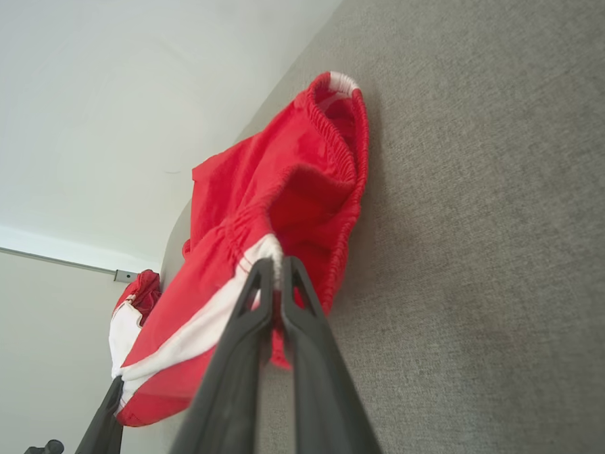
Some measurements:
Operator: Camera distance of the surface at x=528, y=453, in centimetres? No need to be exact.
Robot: 9
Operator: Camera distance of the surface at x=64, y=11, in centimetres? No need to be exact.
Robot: 45
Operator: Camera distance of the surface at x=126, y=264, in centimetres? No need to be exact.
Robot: 111
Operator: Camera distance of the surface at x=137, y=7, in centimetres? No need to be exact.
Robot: 45
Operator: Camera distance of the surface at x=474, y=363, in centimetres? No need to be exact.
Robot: 10
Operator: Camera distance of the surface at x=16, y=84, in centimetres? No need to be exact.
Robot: 54
